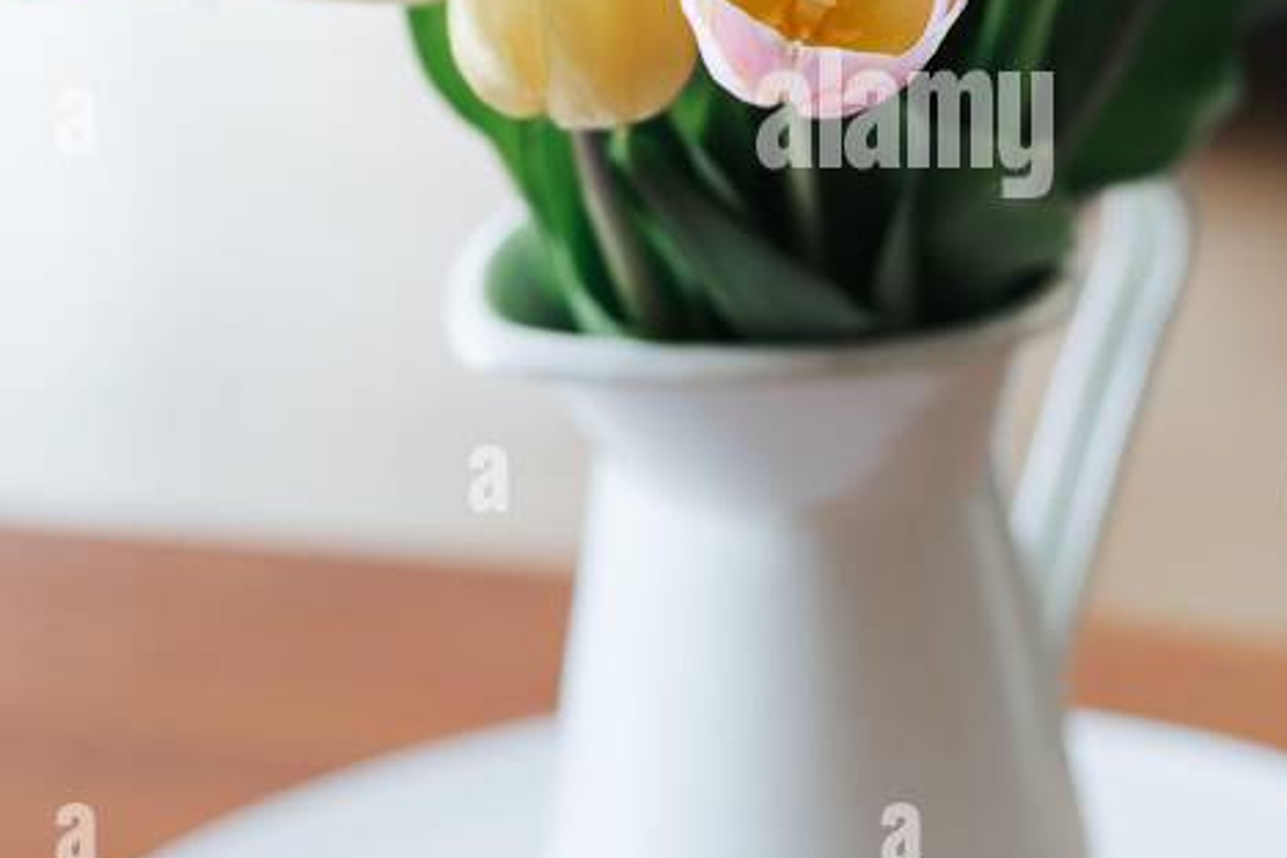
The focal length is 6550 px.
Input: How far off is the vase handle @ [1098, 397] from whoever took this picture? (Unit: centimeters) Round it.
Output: 141
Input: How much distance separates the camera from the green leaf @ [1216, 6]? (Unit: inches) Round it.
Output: 54
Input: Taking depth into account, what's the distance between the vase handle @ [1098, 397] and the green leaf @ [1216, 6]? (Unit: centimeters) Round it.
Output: 10
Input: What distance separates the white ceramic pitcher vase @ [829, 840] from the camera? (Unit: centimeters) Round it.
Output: 133
